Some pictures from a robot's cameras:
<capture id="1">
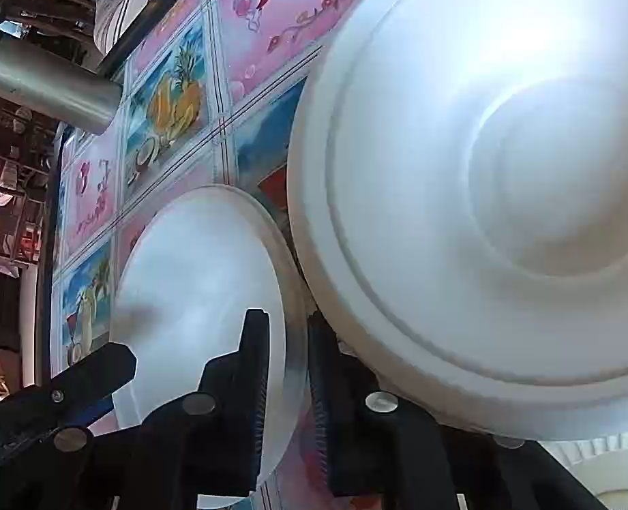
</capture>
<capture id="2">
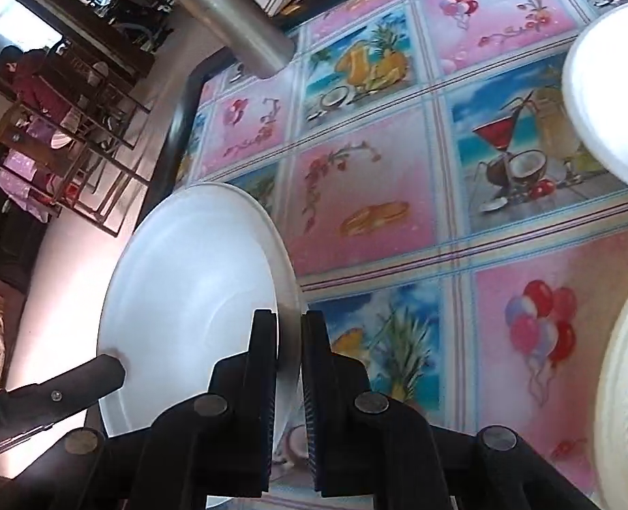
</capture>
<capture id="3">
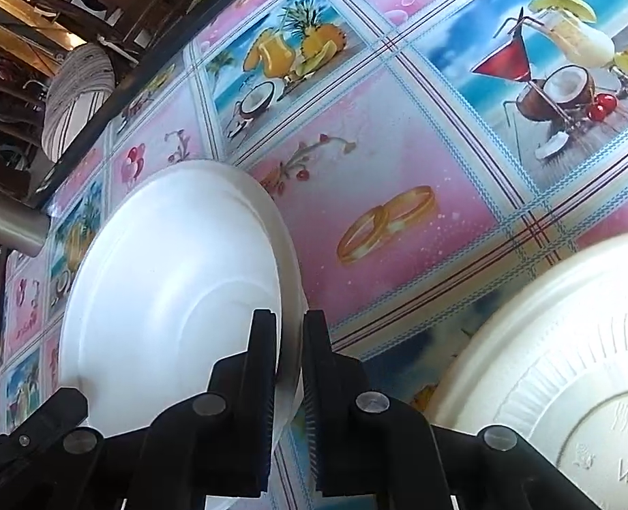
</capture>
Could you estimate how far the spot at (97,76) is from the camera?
roughly 1273 millimetres
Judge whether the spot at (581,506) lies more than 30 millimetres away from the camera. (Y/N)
Y
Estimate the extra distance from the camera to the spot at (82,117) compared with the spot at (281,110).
roughly 907 millimetres
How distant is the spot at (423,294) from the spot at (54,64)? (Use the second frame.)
roughly 3211 millimetres
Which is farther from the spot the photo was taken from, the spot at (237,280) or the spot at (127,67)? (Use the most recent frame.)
the spot at (127,67)
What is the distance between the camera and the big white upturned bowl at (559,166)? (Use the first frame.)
roughly 123 millimetres
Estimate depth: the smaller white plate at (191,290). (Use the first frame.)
roughly 199 millimetres
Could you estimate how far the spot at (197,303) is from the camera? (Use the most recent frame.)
roughly 210 millimetres
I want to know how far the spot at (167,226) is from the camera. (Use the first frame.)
roughly 183 millimetres
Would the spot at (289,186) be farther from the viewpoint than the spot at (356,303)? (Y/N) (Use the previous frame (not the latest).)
Y
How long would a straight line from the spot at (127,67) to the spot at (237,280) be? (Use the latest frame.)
roughly 1601 millimetres
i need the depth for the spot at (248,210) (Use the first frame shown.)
roughly 149 millimetres
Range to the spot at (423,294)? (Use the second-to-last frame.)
roughly 242 millimetres
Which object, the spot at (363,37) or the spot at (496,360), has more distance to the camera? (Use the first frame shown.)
the spot at (363,37)
